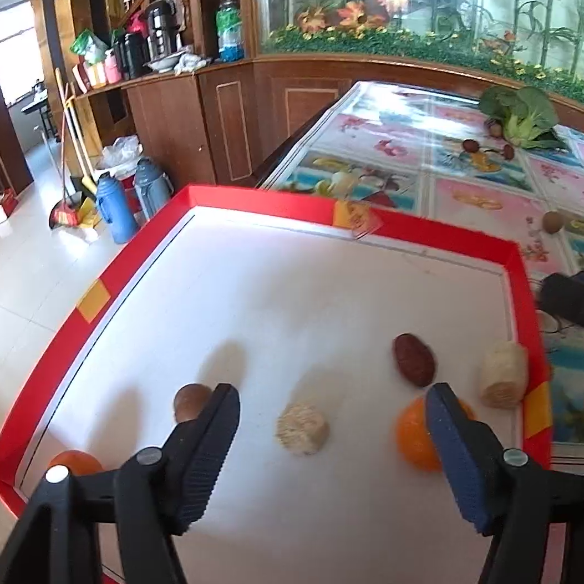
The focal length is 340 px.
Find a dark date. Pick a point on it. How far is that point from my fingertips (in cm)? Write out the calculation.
Where the fingertips would meet: at (330, 392), depth ≈ 13.1 cm
Dark date: at (412, 359), depth ≈ 16.5 cm
Ahead = object depth - fingertip depth = 16.5 - 13.1 = 3.4 cm
Right of the fingertips ≈ 4.1 cm
Down from the fingertips ≈ -0.7 cm
Total distance = √(ahead² + right² + down²) = √(3.4² + 4.1² + (-0.7)²) = 5.4 cm
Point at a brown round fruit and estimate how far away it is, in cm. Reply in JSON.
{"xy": [191, 401], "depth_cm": 13.7}
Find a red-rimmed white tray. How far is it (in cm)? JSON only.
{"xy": [422, 229], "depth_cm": 23.0}
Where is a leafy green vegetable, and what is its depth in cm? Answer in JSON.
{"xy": [522, 112], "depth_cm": 39.7}
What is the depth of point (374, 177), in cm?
33.3
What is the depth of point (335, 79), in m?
1.137
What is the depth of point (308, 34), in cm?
106.3
